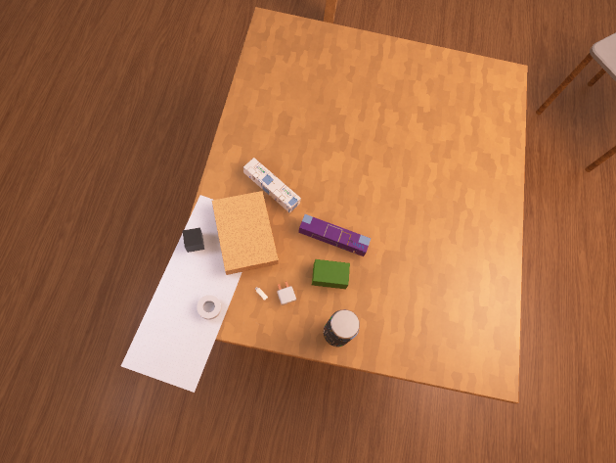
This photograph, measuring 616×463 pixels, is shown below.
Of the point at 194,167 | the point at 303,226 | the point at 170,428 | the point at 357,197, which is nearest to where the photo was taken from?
the point at 303,226

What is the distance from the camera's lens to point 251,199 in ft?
4.437

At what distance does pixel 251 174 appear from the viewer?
1387 millimetres

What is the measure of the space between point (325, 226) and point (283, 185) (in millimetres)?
178

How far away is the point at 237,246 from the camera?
1299 mm

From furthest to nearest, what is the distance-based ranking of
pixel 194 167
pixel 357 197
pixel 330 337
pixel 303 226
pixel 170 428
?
1. pixel 194 167
2. pixel 170 428
3. pixel 357 197
4. pixel 303 226
5. pixel 330 337

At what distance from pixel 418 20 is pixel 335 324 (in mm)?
2074

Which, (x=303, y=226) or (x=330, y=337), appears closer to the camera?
(x=330, y=337)

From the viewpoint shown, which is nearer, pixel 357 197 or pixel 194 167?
pixel 357 197

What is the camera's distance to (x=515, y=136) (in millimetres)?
1559

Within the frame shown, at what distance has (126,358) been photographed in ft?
3.971

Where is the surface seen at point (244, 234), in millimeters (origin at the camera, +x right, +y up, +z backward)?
(-179, -8, -1313)

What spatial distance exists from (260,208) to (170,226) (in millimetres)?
831

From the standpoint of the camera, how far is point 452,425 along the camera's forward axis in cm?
183.9

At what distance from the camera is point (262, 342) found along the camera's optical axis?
1.254 m

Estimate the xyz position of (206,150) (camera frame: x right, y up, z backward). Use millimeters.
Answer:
(-475, 381, -2178)

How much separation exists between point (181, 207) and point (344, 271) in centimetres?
104.6

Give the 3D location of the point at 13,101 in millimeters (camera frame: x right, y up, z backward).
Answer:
(-1389, 612, -2184)

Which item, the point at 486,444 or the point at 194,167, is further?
the point at 194,167

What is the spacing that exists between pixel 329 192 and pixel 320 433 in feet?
3.168

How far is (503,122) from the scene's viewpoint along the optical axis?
5.164 ft

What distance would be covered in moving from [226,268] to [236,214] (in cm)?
16.1

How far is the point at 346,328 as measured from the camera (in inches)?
44.74
